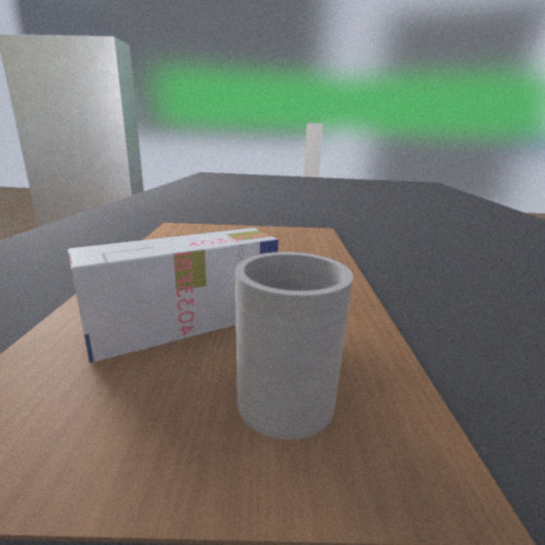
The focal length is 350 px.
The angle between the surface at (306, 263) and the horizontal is 89°.
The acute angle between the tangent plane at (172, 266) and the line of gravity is 0°.
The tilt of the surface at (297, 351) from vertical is 1°.
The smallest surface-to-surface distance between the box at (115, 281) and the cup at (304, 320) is 0.054m.
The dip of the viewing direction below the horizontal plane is 21°.
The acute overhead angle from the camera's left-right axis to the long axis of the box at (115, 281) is 31°.
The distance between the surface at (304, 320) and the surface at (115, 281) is 0.116m.
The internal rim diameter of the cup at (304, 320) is 0.044m.
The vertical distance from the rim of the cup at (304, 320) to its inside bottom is 0.069m.
